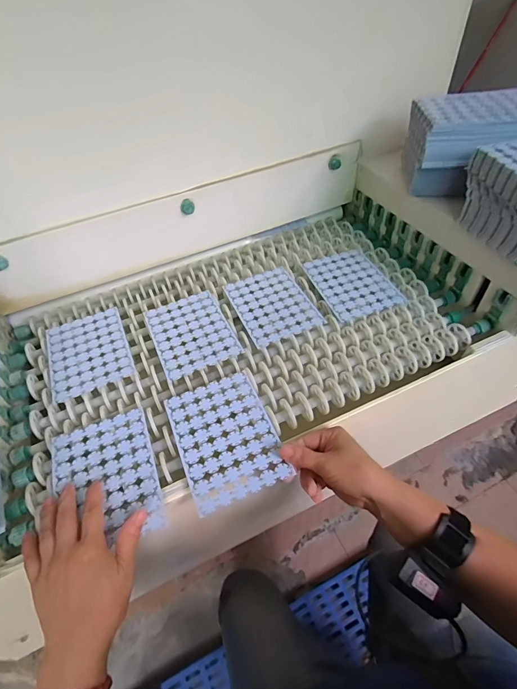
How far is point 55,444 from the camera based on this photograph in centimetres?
45.7

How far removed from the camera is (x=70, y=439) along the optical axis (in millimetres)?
461

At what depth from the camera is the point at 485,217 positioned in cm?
50.7

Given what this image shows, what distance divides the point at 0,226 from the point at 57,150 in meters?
0.144

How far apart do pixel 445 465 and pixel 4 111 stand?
5.014ft

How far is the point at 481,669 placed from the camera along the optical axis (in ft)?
1.369

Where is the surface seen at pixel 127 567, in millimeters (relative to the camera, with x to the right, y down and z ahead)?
(-125, 211, 350)

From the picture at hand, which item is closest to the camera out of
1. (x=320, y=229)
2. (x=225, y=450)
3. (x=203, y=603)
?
(x=225, y=450)

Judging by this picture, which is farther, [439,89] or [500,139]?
[439,89]

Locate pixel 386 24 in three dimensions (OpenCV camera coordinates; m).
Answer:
(0.214, -0.535, 0.609)

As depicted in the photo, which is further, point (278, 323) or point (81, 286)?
point (81, 286)

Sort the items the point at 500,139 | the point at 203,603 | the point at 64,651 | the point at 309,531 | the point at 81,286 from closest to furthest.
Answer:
the point at 64,651 < the point at 500,139 < the point at 81,286 < the point at 203,603 < the point at 309,531

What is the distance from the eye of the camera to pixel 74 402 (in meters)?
0.508

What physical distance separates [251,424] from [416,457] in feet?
3.750

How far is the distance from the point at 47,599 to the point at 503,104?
2.716ft

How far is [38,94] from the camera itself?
0.481 metres

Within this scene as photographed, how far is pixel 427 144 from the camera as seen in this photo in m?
0.534

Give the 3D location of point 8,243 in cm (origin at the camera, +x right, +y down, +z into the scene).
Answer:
(-39.0, -15.8, 56.3)

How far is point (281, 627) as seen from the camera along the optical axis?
573mm

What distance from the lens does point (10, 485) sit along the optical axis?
44.3 cm

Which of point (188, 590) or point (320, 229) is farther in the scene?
point (188, 590)

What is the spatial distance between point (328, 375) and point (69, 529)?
35.8 centimetres

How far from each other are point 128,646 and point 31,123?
4.183ft
